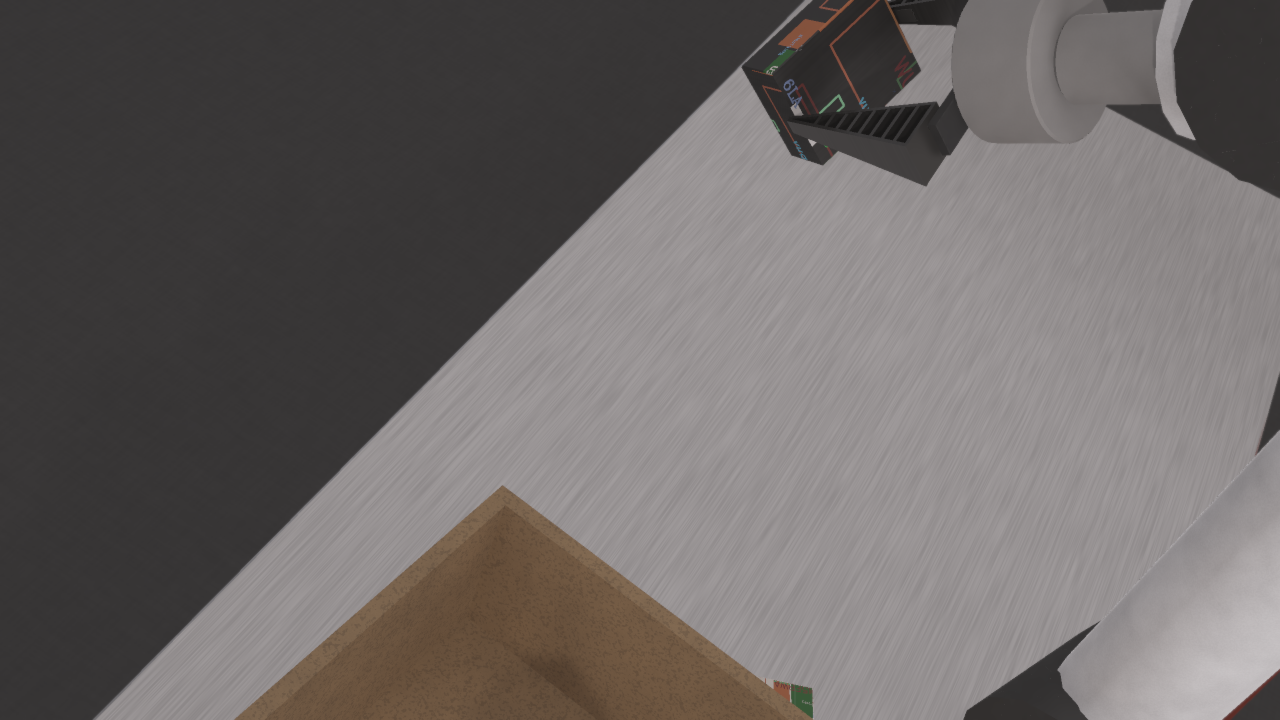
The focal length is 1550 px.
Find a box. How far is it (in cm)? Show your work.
Pixel: (830, 66)
Edge pixels: (774, 123), (892, 13)
Size in pixels = √((892 − 774)² + (123 − 13)²) = 161 px
Physical size ≈ 9.2 cm
Distance from the camera = focal length × physical size / size in pixels = 1550 × 9.2 / 161 = 88.6 cm
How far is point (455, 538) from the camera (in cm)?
89.3
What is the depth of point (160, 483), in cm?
199.9
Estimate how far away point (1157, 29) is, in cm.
73.1
